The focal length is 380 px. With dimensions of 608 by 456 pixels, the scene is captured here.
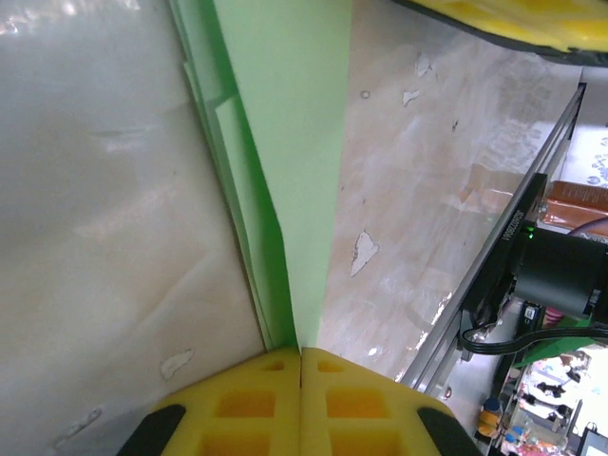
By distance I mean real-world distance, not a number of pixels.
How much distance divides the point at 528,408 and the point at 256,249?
394.2 centimetres

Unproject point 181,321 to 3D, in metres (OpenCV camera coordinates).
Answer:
(-0.020, 0.016, 0.065)

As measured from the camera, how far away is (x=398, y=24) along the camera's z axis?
0.302ft

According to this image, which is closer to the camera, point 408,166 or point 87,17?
point 87,17

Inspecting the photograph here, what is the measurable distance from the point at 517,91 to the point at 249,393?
220 millimetres

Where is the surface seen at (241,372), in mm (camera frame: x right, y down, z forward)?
(-12, 29, 77)

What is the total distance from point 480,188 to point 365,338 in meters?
0.118

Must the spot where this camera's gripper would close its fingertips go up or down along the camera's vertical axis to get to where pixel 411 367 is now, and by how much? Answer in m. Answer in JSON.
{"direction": "down", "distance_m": 0.037}

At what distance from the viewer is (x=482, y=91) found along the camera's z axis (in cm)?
15.9

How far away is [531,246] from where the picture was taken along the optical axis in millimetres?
297

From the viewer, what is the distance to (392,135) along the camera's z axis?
107 millimetres

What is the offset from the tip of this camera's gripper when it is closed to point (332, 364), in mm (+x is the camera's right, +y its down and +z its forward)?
(7, -5, -12)

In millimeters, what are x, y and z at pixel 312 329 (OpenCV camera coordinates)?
(3, 24, 91)

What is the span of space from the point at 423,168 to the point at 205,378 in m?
0.099

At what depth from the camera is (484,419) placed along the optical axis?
22.55 inches

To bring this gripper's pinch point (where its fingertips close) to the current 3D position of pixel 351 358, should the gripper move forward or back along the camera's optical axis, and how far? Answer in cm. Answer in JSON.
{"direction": "forward", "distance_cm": 3.4}

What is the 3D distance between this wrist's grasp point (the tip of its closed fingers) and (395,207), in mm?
59

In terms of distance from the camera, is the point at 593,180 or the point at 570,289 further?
the point at 593,180

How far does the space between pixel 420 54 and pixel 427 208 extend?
0.060 meters

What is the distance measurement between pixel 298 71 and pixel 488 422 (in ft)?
2.194

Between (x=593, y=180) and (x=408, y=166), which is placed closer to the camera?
(x=408, y=166)

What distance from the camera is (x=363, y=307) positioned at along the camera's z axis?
124 mm

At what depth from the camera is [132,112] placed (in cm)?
4.8

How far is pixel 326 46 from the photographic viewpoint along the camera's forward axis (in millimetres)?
67

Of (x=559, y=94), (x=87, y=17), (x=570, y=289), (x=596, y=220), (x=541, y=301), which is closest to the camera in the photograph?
(x=87, y=17)

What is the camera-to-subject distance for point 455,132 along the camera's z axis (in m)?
0.146

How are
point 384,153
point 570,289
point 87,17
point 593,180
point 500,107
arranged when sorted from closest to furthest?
point 87,17
point 384,153
point 500,107
point 570,289
point 593,180
